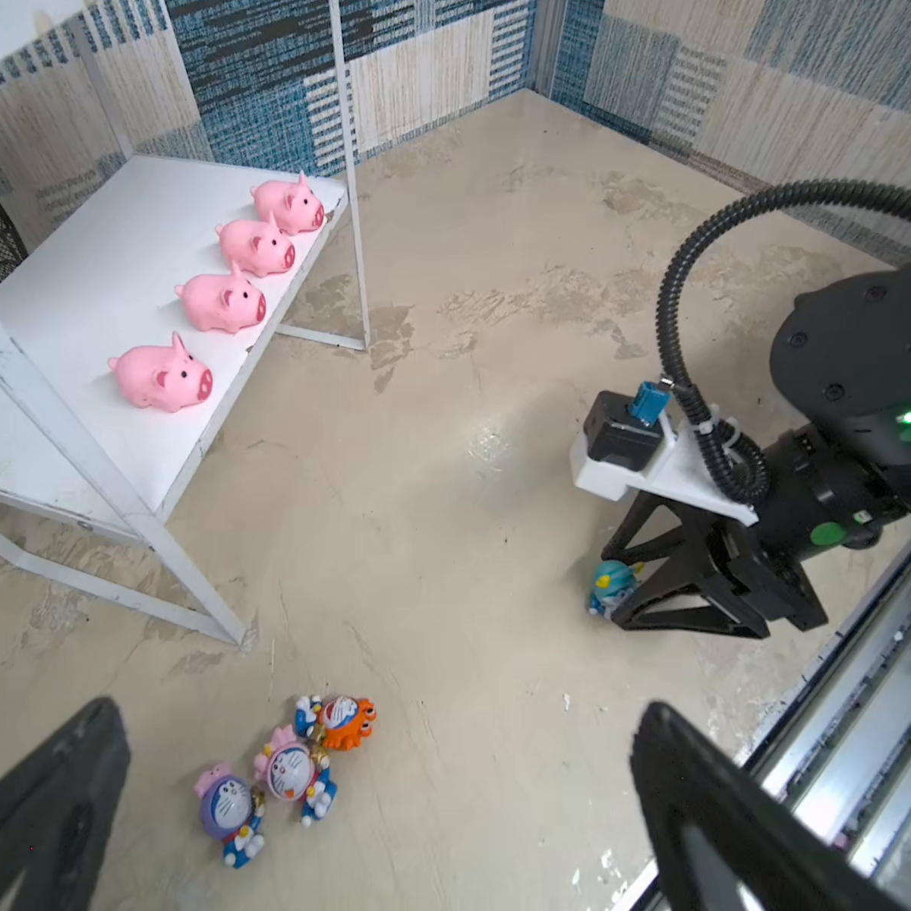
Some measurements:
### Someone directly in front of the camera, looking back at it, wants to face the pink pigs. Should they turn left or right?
right

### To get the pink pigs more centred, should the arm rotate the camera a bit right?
no

